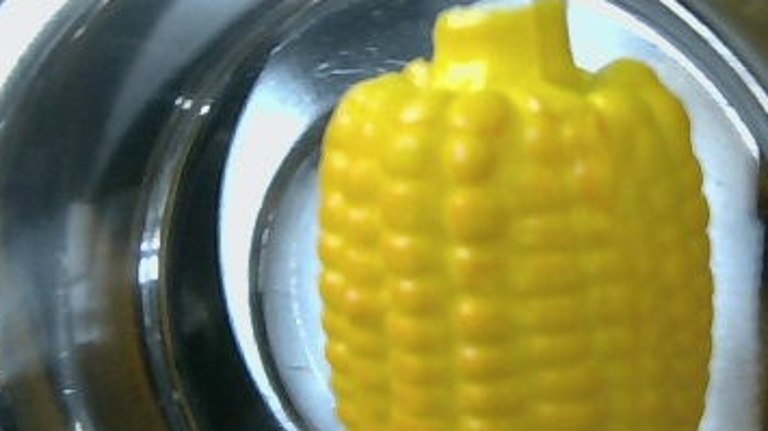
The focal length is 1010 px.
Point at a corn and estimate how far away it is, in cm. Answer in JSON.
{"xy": [518, 284], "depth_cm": 10.5}
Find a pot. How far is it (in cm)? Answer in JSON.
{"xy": [91, 343], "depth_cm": 24.4}
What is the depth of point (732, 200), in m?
0.228
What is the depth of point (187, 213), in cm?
25.5
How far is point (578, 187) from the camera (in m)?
0.107
